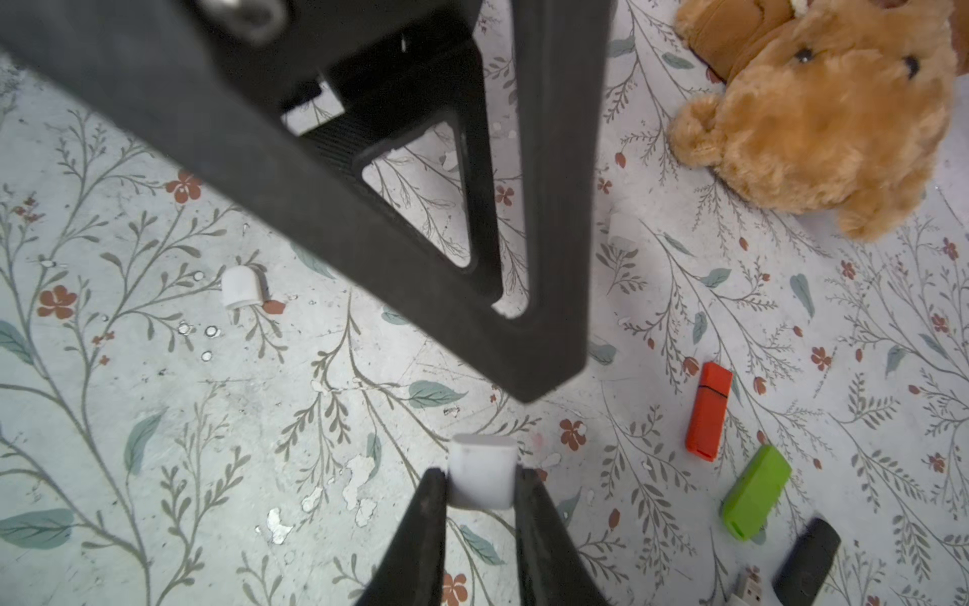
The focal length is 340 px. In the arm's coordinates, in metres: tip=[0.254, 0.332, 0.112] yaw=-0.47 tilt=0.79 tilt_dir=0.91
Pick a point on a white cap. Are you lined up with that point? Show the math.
White cap: pixel (483, 467)
Going straight down, the gripper lands at: (482, 490)
Error right in the image ≈ -0.001 m
Error up in the image ≈ 0.006 m
Image right, in the arm's axes = (cos(yaw), sin(yaw)) = (cos(-0.47), sin(-0.47)) = (0.892, -0.453)
Image up, in the arm's axes = (-sin(yaw), cos(yaw)) = (0.453, 0.892)
Move = error right × image right + error up × image up = -0.001 × (0.892, -0.453) + 0.006 × (0.453, 0.892) = (0.002, 0.006) m
New position = tip + move = (0.254, 0.332) + (0.002, 0.006) = (0.256, 0.338) m
Length of the move = √(0.002² + 0.006²) = 0.006 m
Lined up (within 0.02 m)? 0.006 < 0.02, so yes
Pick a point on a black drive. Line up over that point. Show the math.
Black drive: pixel (807, 561)
Going straight down, the gripper lands at: (482, 490)
Error right in the image ≈ 0.215 m
Error up in the image ≈ -0.058 m
Image right, in the arm's axes = (cos(yaw), sin(yaw)) = (cos(-0.47), sin(-0.47)) = (0.892, -0.453)
Image up, in the arm's axes = (-sin(yaw), cos(yaw)) = (0.453, 0.892)
Move = error right × image right + error up × image up = 0.215 × (0.892, -0.453) + (-0.058) × (0.453, 0.892) = (0.166, -0.149) m
New position = tip + move = (0.254, 0.332) + (0.166, -0.149) = (0.420, 0.183) m
Length of the move = √(0.166² + (-0.149)²) = 0.223 m
Lined up before the move (within 0.02 m)? 0.223 ≥ 0.02, so no
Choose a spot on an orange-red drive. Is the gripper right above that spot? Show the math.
Orange-red drive: pixel (710, 411)
Going straight down, the gripper lands at: (482, 490)
Error right in the image ≈ 0.162 m
Error up in the image ≈ 0.022 m
Image right, in the arm's axes = (cos(yaw), sin(yaw)) = (cos(-0.47), sin(-0.47)) = (0.892, -0.453)
Image up, in the arm's axes = (-sin(yaw), cos(yaw)) = (0.453, 0.892)
Move = error right × image right + error up × image up = 0.162 × (0.892, -0.453) + 0.022 × (0.453, 0.892) = (0.154, -0.054) m
New position = tip + move = (0.254, 0.332) + (0.154, -0.054) = (0.408, 0.278) m
Length of the move = √(0.154² + (-0.054)²) = 0.163 m
Lined up (within 0.02 m)? 0.163 ≥ 0.02, so no
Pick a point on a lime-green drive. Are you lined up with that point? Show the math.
Lime-green drive: pixel (755, 492)
Going straight down, the gripper lands at: (482, 490)
Error right in the image ≈ 0.185 m
Error up in the image ≈ -0.022 m
Image right, in the arm's axes = (cos(yaw), sin(yaw)) = (cos(-0.47), sin(-0.47)) = (0.892, -0.453)
Image up, in the arm's axes = (-sin(yaw), cos(yaw)) = (0.453, 0.892)
Move = error right × image right + error up × image up = 0.185 × (0.892, -0.453) + (-0.022) × (0.453, 0.892) = (0.155, -0.103) m
New position = tip + move = (0.254, 0.332) + (0.155, -0.103) = (0.409, 0.229) m
Length of the move = √(0.155² + (-0.103)²) = 0.186 m
Lined up (within 0.02 m)? 0.186 ≥ 0.02, so no
